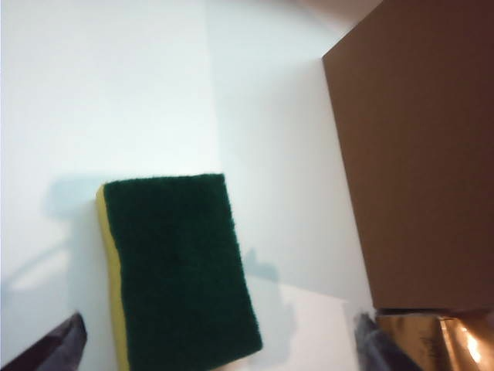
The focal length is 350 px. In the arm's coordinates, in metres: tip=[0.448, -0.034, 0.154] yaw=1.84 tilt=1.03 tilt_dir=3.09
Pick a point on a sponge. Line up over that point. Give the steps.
Sponge: at (184, 317)
Where the gripper would land: (145, 336)
Offset right in the image ≈ 0.017 m
Offset up in the image ≈ 0.009 m
Image right, in the arm's axes = (cos(yaw), sin(yaw)) = (cos(1.84), sin(1.84)) = (-0.266, 0.964)
Image up, in the arm's axes = (-sin(yaw), cos(yaw)) = (-0.964, -0.266)
Move = offset right × image right + offset up × image up = 0.017 × (-0.266, 0.964) + 0.009 × (-0.964, -0.266) = (-0.013, 0.014) m
Target = tip + move = (0.448, -0.034) + (-0.013, 0.014) = (0.435, -0.020) m
Length of the move = √((-0.013)² + 0.014²) = 0.019 m
Already lined up (within 0.02 m)? 0.019 < 0.02, so yes
